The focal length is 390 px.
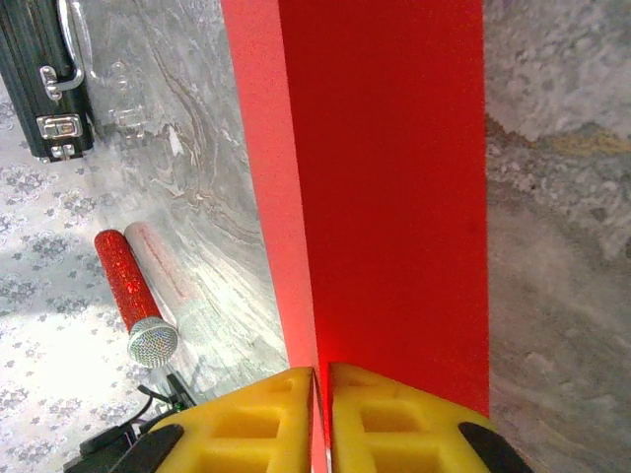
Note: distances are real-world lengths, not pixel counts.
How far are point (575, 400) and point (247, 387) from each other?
65 mm

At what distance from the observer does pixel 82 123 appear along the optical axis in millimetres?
438

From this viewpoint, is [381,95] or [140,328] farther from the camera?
[140,328]

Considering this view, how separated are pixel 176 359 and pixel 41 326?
0.33 metres

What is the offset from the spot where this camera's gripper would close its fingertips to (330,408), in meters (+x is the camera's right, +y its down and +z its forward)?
(0.002, -0.003, -0.021)

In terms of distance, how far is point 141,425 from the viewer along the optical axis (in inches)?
19.23

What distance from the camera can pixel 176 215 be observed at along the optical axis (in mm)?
274

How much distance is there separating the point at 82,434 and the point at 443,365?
844 mm

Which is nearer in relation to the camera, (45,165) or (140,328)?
(140,328)

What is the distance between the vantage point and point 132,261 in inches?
19.40

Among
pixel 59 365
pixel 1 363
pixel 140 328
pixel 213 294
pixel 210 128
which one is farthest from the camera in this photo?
pixel 59 365

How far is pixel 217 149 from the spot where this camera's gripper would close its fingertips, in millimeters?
125

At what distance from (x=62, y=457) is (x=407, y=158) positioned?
88.8 cm

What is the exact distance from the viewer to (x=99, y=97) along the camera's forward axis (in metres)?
0.38

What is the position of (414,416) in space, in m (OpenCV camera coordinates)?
(0.017, 0.032, 0.068)

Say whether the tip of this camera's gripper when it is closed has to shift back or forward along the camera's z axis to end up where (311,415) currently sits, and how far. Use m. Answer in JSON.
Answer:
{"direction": "back", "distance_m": 0.025}

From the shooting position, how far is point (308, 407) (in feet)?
0.23

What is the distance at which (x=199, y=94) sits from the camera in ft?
0.58

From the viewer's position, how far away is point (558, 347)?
7.4cm

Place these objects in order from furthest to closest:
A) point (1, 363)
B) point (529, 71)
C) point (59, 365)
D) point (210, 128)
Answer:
point (59, 365)
point (1, 363)
point (210, 128)
point (529, 71)

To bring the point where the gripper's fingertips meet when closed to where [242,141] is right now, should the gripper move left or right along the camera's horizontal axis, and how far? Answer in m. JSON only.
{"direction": "left", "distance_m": 0.031}

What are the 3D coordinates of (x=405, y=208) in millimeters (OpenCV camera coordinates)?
(18, -6, 77)

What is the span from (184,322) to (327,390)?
1.072 feet

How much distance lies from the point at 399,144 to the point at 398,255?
0.02 m

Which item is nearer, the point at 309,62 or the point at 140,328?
the point at 309,62

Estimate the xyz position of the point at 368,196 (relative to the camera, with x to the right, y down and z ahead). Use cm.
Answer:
(1.0, -0.8, 7.7)

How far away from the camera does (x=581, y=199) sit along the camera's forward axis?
0.06m
